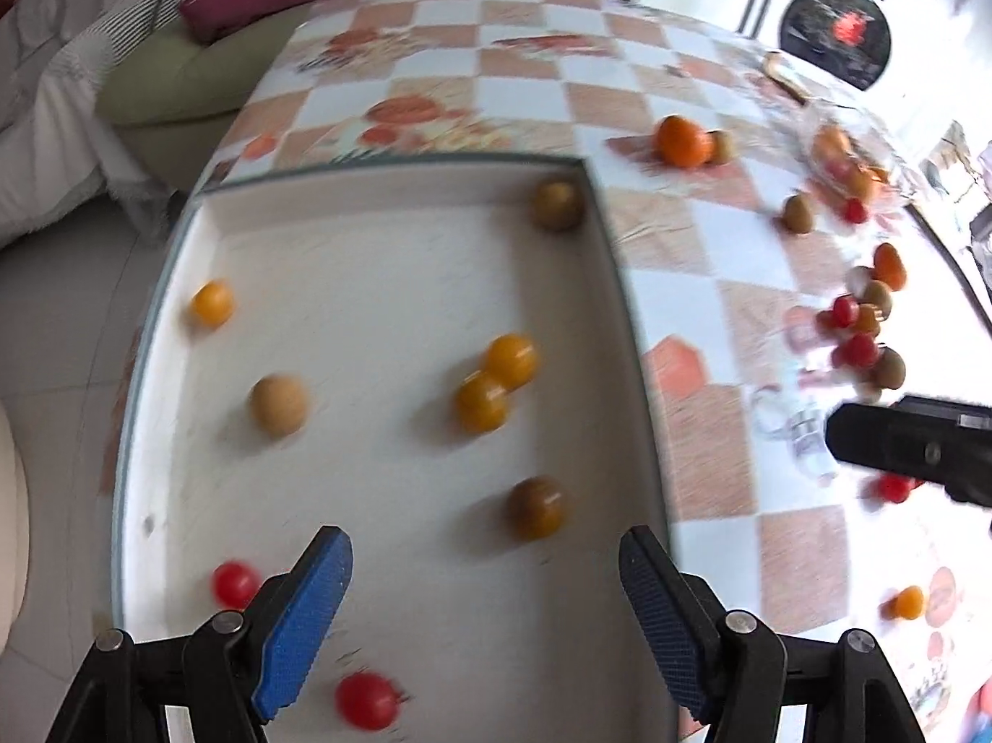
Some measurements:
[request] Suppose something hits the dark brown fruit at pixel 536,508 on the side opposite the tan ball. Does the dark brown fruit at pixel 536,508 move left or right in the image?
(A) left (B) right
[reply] A
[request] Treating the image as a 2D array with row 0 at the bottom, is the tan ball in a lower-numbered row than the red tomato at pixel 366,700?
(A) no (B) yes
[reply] A
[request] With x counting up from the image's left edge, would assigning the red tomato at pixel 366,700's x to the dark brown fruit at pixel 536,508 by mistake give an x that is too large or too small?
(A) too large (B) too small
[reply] B
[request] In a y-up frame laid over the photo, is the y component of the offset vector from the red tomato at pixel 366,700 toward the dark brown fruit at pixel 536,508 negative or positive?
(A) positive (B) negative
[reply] A
